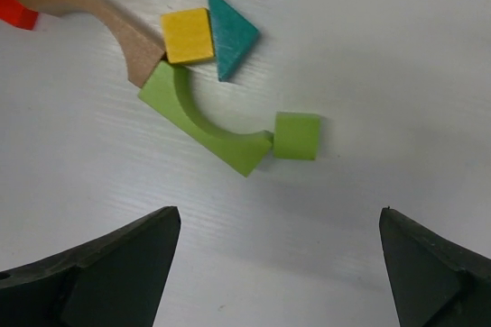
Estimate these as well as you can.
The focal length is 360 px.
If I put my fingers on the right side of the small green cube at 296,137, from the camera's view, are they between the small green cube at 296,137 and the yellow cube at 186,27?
No.
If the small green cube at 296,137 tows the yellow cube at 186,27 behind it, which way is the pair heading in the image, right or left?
Right.
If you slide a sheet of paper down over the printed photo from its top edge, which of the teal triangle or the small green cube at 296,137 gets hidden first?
The teal triangle.
